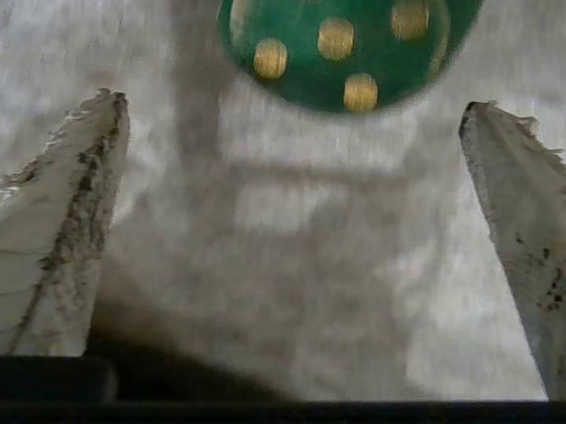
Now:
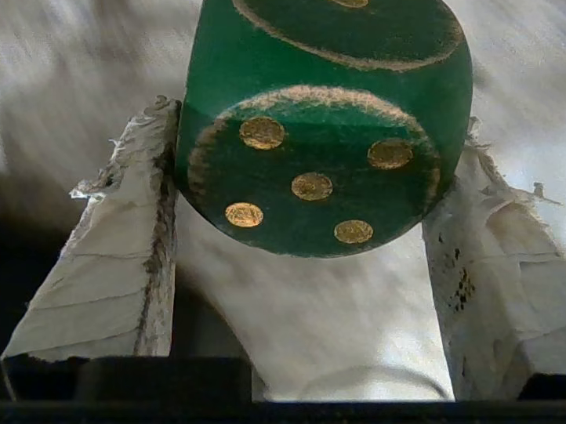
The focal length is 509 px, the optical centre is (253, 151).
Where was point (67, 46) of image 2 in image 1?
[151, 191]
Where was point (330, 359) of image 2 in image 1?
out of view
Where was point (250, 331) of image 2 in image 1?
out of view
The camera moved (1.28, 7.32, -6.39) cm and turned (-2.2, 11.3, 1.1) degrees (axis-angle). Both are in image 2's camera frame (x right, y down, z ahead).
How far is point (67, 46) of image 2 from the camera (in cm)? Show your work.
Same point in image 1: (151, 191)
Lens distortion: small
Corrected for the turn = (151, 191) rotated by (2.2, -11.3, -1.1) degrees = (42, 176)
Disparity in y = 176 - 46 = 130 px
Pixels from centre = 176 - 151 = 25 px
Depth = (focal length * move down - pixels from centre * move ahead) / disparity = (509 * 7.32 - 25 * (-6.39)) / 130 = (3725.88 - (-159.75)) / 130 = 3885.63 / 130 = 29.9 cm
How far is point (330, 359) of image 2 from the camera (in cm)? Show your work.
Same point in image 1: out of view, so can't triangulate
Depth by eye ≈ 63.6 cm
